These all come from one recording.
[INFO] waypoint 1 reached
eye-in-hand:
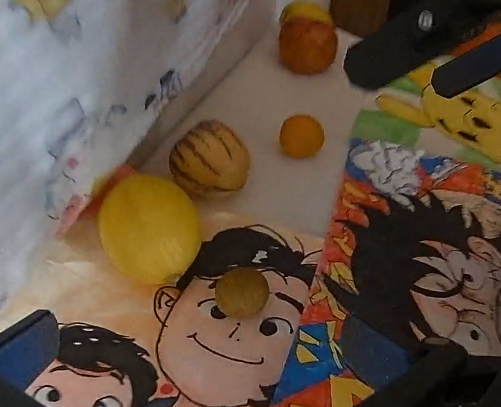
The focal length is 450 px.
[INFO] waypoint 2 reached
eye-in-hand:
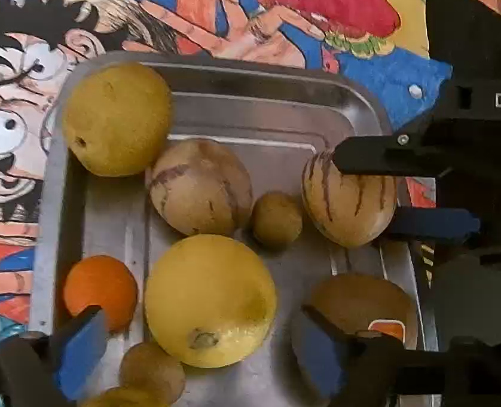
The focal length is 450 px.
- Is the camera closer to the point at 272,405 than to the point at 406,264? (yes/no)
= Yes.
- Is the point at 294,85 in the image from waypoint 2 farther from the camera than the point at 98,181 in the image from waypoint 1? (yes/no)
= Yes.
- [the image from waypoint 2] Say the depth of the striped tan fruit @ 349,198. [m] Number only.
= 0.211
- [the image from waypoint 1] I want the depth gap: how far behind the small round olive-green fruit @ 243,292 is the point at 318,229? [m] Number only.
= 0.062
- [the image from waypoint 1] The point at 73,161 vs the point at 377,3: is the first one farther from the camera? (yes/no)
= No.
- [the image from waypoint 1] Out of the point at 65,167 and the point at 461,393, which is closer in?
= point at 461,393
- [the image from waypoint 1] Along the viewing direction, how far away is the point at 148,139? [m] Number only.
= 0.311
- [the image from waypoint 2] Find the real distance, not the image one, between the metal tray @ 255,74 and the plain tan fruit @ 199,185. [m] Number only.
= 0.106
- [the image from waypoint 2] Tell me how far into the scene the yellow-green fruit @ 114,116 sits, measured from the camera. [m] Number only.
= 0.190
